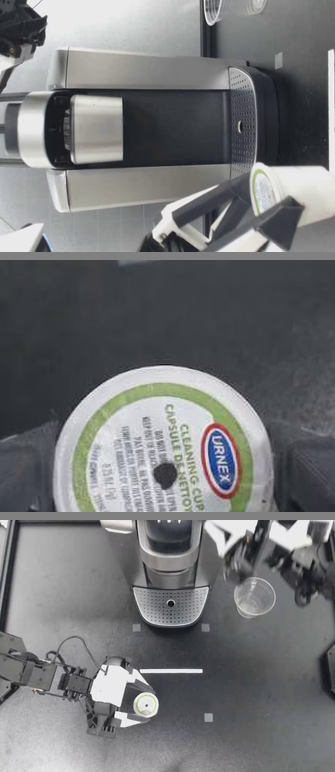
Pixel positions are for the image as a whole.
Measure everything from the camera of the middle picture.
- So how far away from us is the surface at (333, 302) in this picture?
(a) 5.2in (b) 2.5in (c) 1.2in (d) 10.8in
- (d)
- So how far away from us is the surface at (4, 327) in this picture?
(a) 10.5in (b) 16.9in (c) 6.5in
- (a)
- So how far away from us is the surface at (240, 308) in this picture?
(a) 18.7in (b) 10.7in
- (b)
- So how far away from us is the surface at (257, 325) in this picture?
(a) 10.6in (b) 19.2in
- (a)
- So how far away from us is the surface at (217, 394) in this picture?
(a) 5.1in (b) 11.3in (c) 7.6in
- (a)
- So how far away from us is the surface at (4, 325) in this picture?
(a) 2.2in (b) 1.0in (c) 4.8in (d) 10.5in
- (d)
